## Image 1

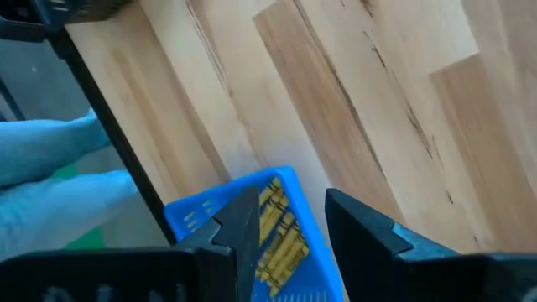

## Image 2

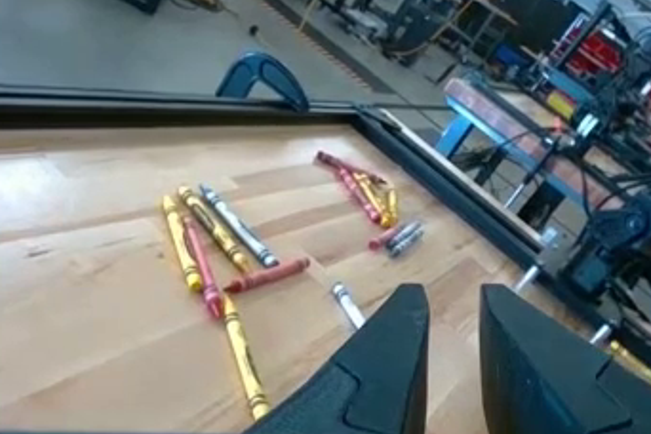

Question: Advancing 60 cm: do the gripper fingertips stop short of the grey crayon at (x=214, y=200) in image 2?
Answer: No.

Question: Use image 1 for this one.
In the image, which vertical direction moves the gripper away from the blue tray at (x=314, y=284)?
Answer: Up.

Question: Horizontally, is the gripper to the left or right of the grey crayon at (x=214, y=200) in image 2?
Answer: Right.

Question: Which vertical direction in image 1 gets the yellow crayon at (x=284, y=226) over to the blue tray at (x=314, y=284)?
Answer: Down.

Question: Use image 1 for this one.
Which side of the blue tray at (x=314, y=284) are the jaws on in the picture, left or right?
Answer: Left.

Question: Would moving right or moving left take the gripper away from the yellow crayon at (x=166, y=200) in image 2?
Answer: Right.

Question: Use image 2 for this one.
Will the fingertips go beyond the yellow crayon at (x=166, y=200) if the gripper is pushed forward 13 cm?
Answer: No.

